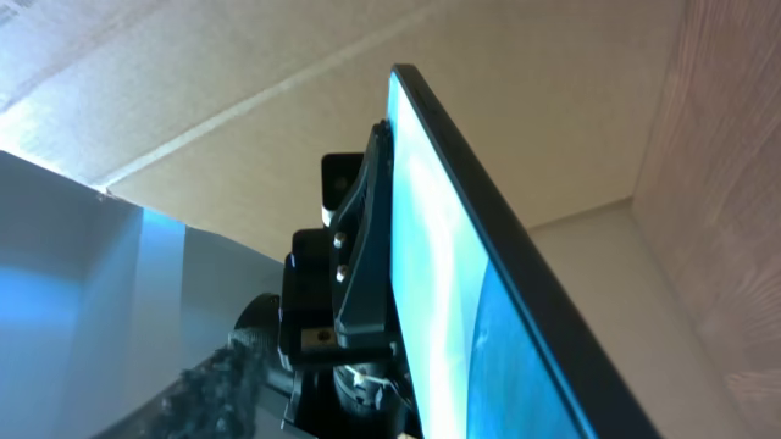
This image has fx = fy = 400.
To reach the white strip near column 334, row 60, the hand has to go left.
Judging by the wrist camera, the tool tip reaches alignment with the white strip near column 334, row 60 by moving up.
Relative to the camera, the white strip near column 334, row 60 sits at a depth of 17.0 inches.
